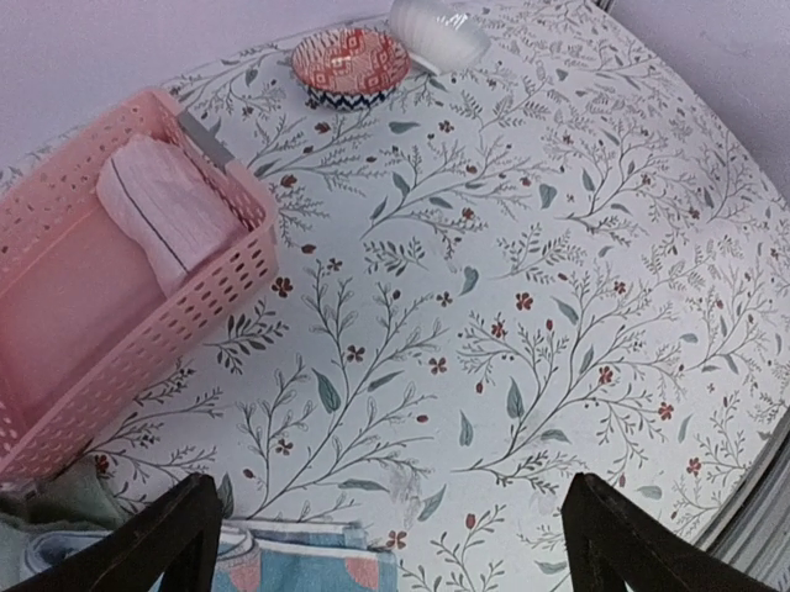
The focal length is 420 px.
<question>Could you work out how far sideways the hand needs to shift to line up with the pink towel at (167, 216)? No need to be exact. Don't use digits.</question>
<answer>Left by one hundred sixty-two millimetres.</answer>
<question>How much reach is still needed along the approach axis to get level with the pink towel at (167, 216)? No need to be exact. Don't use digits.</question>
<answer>Two hundred five millimetres.</answer>
